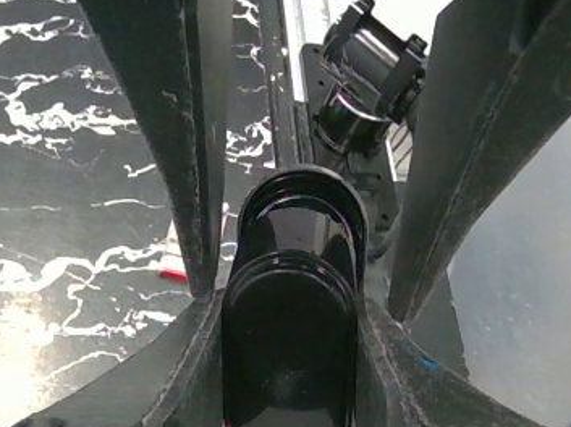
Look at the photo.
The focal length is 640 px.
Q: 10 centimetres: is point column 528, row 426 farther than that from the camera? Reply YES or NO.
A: NO
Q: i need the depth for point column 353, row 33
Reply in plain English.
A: 46.0 centimetres, roughly.
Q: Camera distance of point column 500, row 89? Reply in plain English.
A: 10.6 centimetres from the camera.
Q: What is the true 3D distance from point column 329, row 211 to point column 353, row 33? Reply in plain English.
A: roughly 31.8 centimetres
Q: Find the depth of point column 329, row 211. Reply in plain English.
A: Depth: 17.2 centimetres.
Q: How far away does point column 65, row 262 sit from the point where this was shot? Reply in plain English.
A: Its depth is about 45.9 centimetres.
